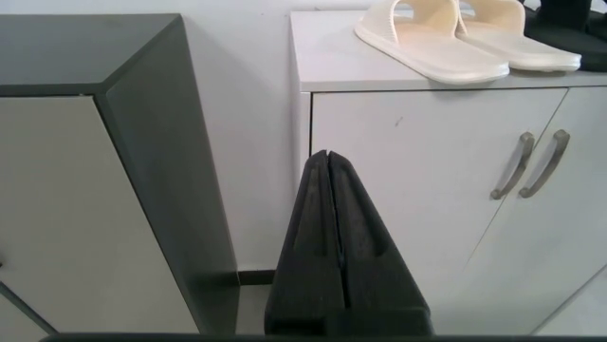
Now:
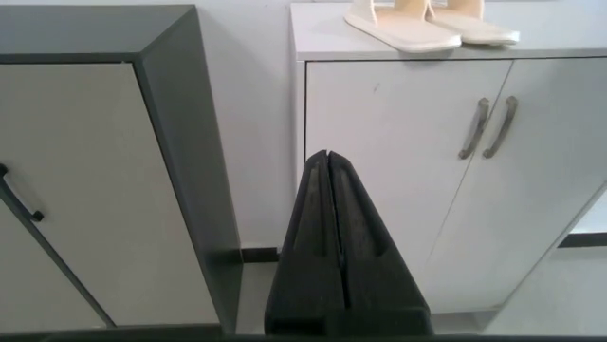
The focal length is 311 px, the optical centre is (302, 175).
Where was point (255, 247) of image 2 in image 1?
[254, 269]
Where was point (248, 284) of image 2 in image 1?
[246, 309]
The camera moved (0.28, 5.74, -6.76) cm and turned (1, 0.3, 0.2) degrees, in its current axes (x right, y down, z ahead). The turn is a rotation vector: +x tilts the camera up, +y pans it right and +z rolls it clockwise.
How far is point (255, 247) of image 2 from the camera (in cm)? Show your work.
In image 1: (254, 269)
Lens distortion: small
With the camera's turn undone = (254, 269) rotated by (-1, -0.3, -0.2) degrees = (252, 275)
Disparity in y = 275 - 247 = 28 px
Pixels from centre = 275 - 175 = 100 px
Depth = (focal length * move down - pixels from centre * move ahead) / disparity = (311 * 5.74 - 100 * (-6.76)) / 28 = (1785.14 - (-676)) / 28 = 2461.14 / 28 = 87.9 cm
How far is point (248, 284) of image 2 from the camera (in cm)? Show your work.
In image 1: (246, 309)
Lens distortion: small
With the camera's turn undone = (246, 309) rotated by (-1, -0.3, -0.2) degrees = (244, 316)
Disparity in y = 316 - 284 = 32 px
Pixels from centre = 316 - 175 = 141 px
Depth = (focal length * move down - pixels from centre * move ahead) / disparity = (311 * 5.74 - 141 * (-6.76)) / 32 = (1785.14 - (-953.16)) / 32 = 2738.3 / 32 = 85.6 cm
